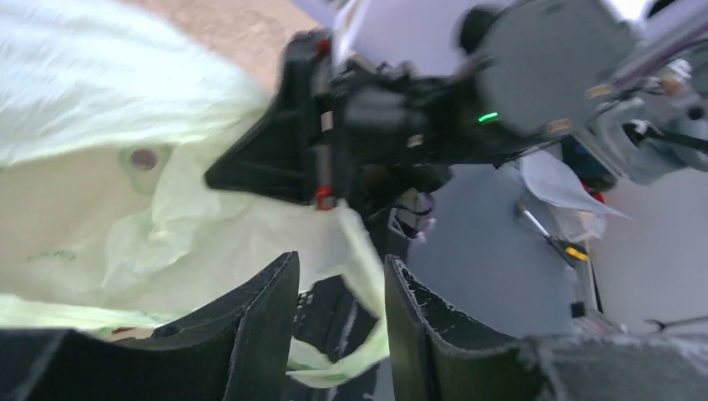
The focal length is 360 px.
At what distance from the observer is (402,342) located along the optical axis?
0.291ft

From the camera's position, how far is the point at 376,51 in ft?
2.21

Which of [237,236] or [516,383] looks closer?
[516,383]

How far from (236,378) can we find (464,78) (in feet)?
0.48

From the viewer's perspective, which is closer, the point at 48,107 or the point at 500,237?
the point at 48,107

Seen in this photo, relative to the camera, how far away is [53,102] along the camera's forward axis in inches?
6.21

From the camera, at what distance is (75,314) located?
0.25 metres

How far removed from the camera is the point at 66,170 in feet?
0.99

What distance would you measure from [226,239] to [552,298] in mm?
610

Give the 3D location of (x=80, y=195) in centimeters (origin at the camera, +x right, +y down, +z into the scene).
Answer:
(-23.8, -0.7, 30.2)

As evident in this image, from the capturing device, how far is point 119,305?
0.909 feet

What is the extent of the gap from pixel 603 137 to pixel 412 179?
1.08 m

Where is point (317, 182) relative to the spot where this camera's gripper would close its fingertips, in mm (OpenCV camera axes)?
(-18, -37, 76)

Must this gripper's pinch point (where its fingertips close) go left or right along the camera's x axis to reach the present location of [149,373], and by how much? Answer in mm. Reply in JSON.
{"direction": "left", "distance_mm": 19}

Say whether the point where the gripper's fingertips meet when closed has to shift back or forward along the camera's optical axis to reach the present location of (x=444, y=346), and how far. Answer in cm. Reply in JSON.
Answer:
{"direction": "back", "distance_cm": 8.9}

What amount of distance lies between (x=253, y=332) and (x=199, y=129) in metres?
0.15

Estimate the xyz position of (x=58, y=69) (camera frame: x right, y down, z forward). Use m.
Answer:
(-0.135, -0.060, 0.159)

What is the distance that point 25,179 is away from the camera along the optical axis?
28.6 cm

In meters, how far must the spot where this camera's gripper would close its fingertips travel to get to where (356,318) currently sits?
0.28

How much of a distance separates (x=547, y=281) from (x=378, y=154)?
0.59 metres

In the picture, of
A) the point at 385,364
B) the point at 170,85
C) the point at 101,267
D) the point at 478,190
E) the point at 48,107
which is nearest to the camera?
the point at 48,107

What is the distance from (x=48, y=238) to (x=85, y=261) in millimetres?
34

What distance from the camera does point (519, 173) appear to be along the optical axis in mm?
813

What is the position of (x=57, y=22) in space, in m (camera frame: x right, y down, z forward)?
(-0.137, -0.082, 0.161)

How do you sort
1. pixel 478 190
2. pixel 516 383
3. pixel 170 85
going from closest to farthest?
pixel 516 383 < pixel 170 85 < pixel 478 190

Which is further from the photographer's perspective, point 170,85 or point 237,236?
point 237,236

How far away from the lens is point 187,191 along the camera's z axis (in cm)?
26.6
